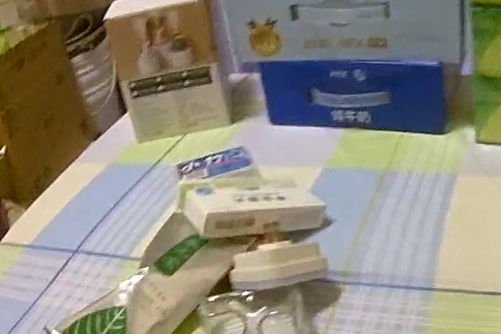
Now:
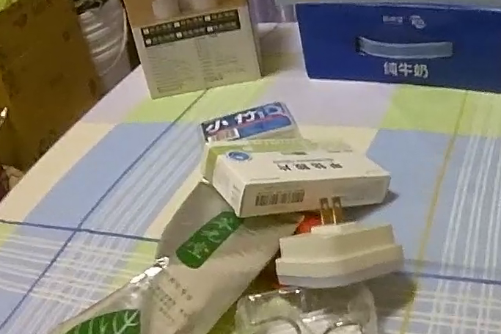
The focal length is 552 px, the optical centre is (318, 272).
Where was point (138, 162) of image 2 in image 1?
[126, 196]
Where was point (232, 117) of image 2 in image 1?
[203, 159]
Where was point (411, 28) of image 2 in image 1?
[354, 81]
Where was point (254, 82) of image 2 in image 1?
[224, 128]
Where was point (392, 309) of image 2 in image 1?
[320, 308]
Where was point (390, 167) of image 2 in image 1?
[328, 199]
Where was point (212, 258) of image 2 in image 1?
[182, 269]
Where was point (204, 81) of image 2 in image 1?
[181, 127]
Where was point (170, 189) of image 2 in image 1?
[152, 218]
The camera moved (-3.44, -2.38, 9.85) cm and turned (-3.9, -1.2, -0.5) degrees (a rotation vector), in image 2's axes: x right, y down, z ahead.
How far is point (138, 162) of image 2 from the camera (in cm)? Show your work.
Same point in image 1: (126, 196)
Lens distortion: too large to triangulate
Depth by eye ≈ 50.1 cm
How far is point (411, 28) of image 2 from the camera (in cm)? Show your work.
Same point in image 1: (354, 81)
Lens distortion: too large to triangulate
Depth by eye ≈ 49.6 cm
